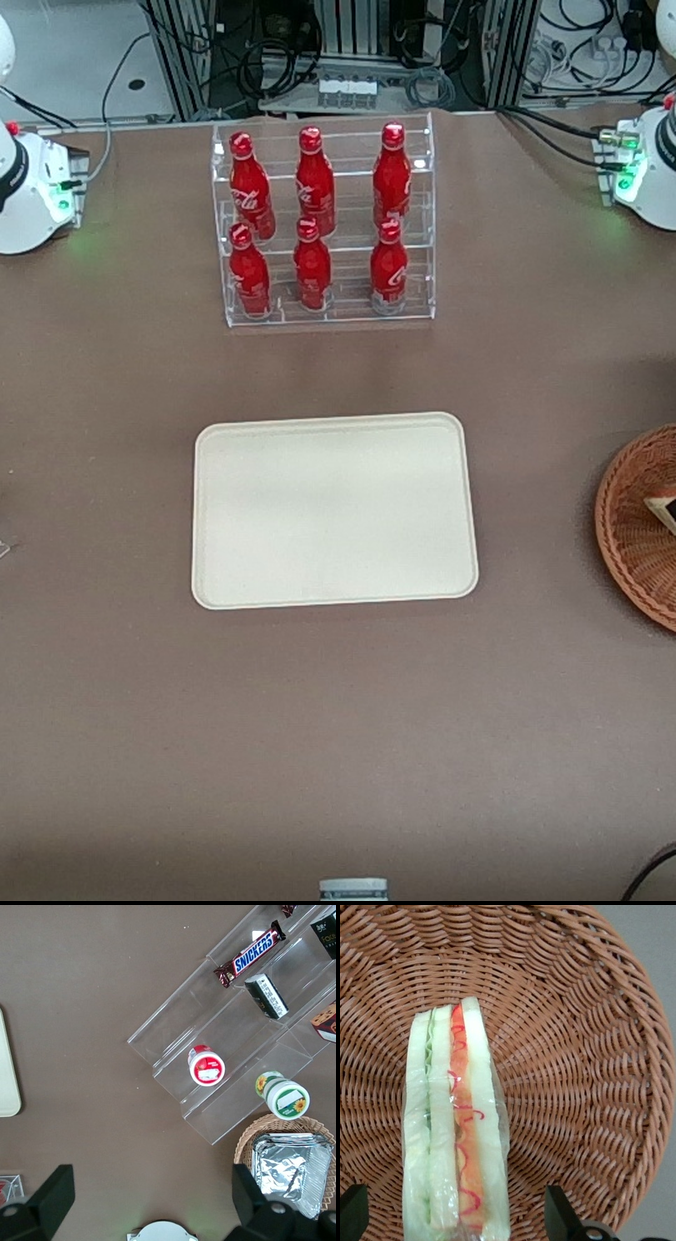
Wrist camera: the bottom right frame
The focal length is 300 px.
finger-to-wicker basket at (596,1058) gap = 0.14 m
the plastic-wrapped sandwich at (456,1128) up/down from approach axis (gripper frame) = 0.04 m up
